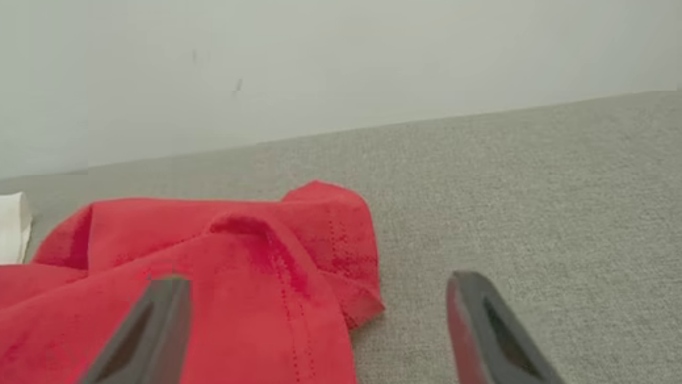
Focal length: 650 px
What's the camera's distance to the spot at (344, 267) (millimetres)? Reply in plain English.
Around 252 mm.
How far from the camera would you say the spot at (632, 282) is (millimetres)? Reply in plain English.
Approximately 251 mm.
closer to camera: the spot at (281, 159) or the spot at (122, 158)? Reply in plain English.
The spot at (281, 159) is nearer.
